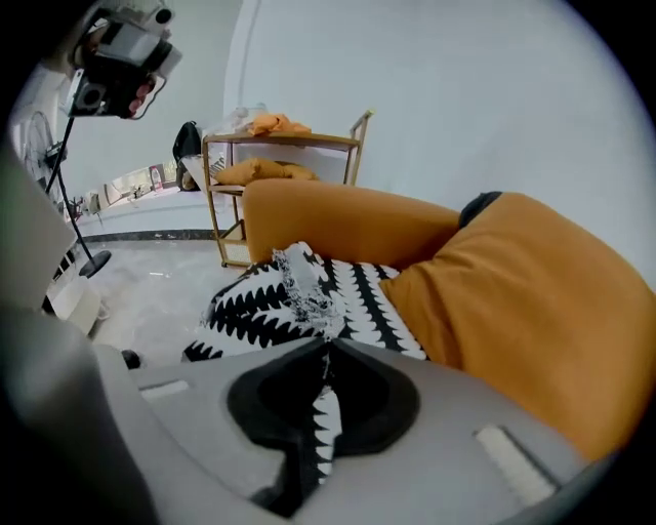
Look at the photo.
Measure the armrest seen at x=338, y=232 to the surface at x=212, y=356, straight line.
318 millimeters
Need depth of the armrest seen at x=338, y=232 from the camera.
342 millimeters
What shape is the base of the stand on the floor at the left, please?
Round and flat.
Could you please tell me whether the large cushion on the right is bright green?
No, it's orange-brown.
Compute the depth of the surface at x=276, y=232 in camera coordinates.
336 millimeters
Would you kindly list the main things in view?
An orange sofa with a cushion, a black-and-white patterned cloth, a shelved cart, a stand holding a device, a black bag and part of the gripper are in view.
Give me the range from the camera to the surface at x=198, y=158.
679 millimeters
